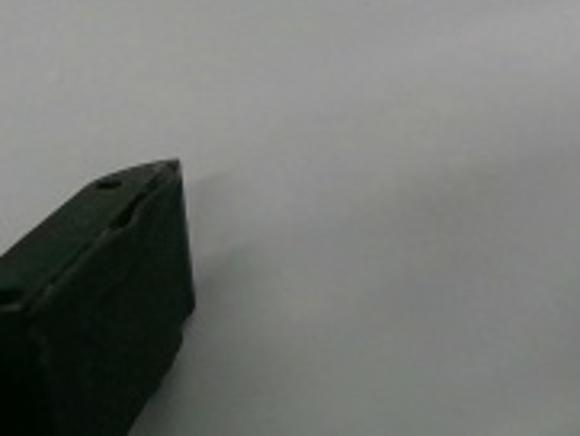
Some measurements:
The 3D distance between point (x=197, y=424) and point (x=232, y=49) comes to 67 mm.
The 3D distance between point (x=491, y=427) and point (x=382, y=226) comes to 35 mm.
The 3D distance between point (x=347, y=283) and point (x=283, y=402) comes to 20 mm.
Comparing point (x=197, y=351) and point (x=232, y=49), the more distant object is point (x=232, y=49).
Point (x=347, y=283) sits 110 mm from the camera.
